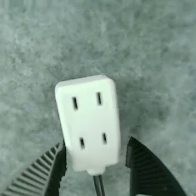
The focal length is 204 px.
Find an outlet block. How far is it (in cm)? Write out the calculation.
Location: (85, 114)
Edges: (82, 77), (100, 173)
Apparent size = √((100 − 82)² + (173 − 77)²) = 98 px
Actual size ≈ 5.2 cm
Distance = focal length × actual size ÷ apparent size = 204 × 5.2 ÷ 98 = 10.8 cm
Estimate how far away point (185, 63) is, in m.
0.12
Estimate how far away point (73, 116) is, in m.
0.10
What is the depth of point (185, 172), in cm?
14.3
